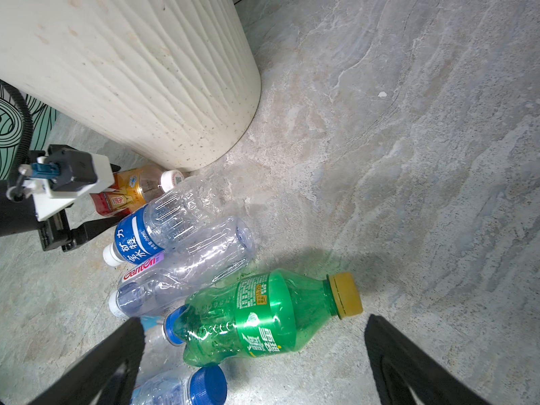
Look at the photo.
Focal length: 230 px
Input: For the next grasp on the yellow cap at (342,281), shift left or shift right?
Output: right
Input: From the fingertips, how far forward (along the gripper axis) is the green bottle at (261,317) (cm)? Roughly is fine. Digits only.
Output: 6
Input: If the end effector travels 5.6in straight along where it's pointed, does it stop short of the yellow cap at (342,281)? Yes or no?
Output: No.
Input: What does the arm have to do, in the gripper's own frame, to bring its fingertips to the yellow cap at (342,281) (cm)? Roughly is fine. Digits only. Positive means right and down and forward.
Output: [7, 4, 7]
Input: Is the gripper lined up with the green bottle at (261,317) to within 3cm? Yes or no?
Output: No.
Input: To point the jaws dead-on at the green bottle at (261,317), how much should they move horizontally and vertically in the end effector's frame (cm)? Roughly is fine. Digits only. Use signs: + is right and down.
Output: [1, 6]
